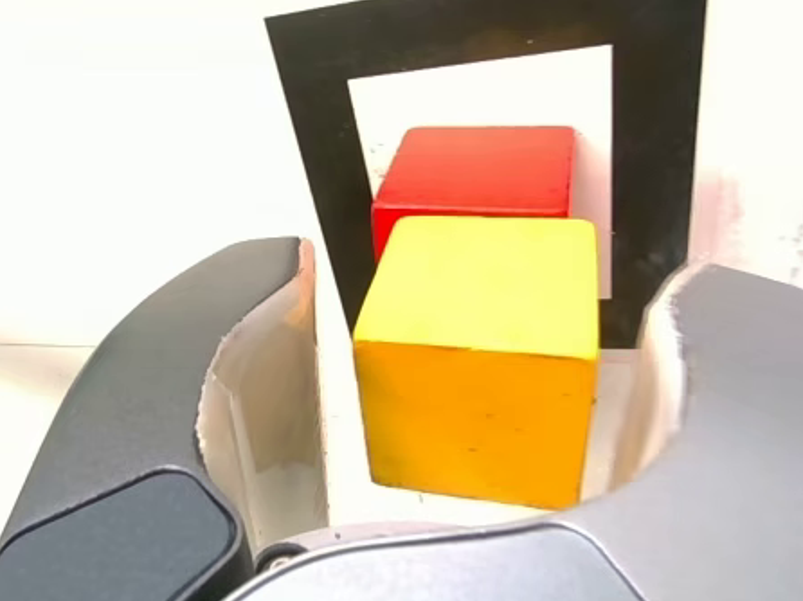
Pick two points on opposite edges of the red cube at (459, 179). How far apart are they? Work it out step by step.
Actual size: about 4.7 cm
Endpoints: (373, 199), (576, 153)
Size in the image = sqrt((576 - 373)^2 + (199 - 153)^2) = 208 px
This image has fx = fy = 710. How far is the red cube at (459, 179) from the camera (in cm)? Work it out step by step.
Distance = focal length * actual size / size in the image = 710 * 4.7 / 208 = 16.0 cm
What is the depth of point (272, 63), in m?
0.181
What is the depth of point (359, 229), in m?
0.204
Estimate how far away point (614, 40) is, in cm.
15.3
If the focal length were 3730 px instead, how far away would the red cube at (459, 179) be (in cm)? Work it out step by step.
Distance = focal length * actual size / size in the image = 3730 * 4.7 / 208 = 84.3 cm
